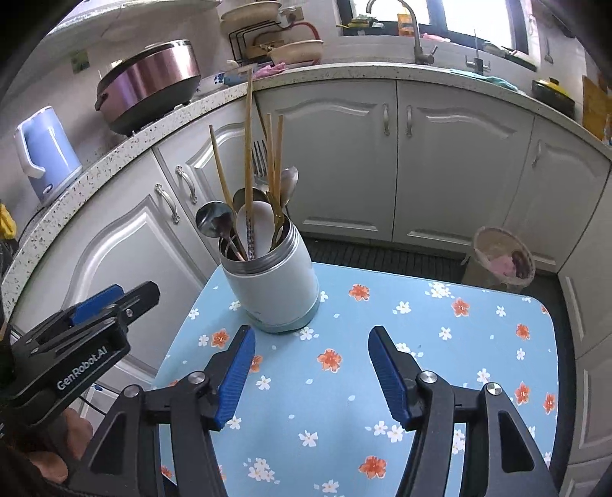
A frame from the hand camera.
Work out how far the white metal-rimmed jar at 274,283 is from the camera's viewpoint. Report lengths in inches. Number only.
9
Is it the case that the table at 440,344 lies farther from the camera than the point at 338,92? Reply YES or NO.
NO
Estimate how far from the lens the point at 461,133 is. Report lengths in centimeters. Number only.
51
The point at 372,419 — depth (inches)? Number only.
8
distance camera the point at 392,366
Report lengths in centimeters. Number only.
8
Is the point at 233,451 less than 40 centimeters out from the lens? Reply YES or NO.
YES
